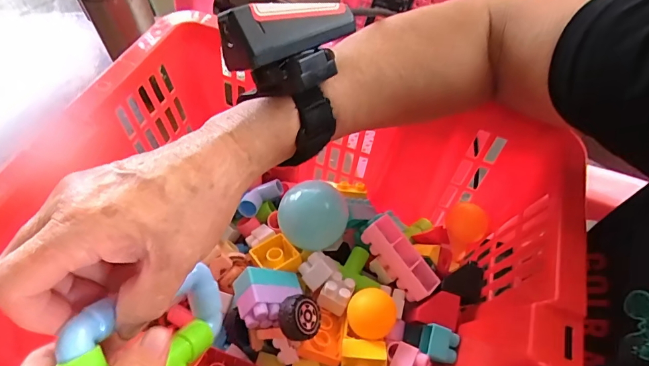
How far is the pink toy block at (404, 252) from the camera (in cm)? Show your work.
Opposite edges: (371, 222), (428, 296)
Real size ≈ 7.7 cm
Size in the image = √((428 − 371)² + (296 − 222)²) = 93 px
Focal length ≈ 410 px
Distance = focal length × real size / size in the image = 410 × 7.7 / 93 = 33.9 cm
